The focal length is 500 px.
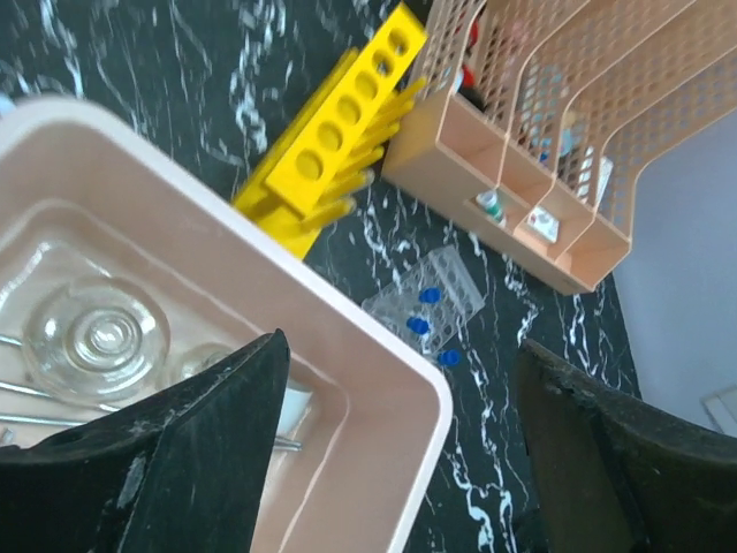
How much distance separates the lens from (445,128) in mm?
504

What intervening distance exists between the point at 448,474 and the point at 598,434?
0.457 m

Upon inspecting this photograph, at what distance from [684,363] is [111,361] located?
2.408 feet

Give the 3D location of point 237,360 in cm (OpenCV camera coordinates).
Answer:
(-3.1, 2.0, 11.9)

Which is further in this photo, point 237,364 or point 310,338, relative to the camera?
point 310,338

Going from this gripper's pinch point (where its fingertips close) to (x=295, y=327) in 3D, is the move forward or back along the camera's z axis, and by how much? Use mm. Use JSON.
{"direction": "forward", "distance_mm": 185}

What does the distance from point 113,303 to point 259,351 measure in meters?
0.263

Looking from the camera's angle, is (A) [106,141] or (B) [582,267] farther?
(B) [582,267]

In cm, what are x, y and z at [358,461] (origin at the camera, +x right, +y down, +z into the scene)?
(-0.7, 13.2, 35.6)

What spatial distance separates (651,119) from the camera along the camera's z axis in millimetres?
639

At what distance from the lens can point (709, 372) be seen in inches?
26.49

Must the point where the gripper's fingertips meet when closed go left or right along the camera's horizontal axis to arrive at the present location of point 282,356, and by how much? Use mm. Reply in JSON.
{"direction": "left", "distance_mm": 34}

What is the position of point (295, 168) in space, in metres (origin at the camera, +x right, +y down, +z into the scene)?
(-0.051, -0.076, 0.356)

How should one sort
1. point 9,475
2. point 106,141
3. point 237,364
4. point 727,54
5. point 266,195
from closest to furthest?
point 9,475 → point 237,364 → point 106,141 → point 266,195 → point 727,54

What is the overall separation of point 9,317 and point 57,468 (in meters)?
0.329

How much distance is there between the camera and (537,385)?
0.118 metres

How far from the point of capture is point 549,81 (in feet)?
2.046

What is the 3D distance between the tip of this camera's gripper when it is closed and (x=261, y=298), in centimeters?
18.7

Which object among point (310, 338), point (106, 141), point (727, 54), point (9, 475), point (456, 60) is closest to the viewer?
point (9, 475)

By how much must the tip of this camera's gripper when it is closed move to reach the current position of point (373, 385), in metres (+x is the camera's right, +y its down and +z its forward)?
(-0.005, 0.058, 0.209)

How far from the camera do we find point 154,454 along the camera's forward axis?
0.074 metres

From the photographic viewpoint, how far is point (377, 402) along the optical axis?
369 mm

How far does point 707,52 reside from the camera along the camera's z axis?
0.536m

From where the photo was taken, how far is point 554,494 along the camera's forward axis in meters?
0.104

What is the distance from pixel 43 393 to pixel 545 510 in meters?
0.325

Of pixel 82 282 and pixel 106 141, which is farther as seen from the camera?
pixel 82 282

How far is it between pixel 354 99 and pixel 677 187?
529 millimetres
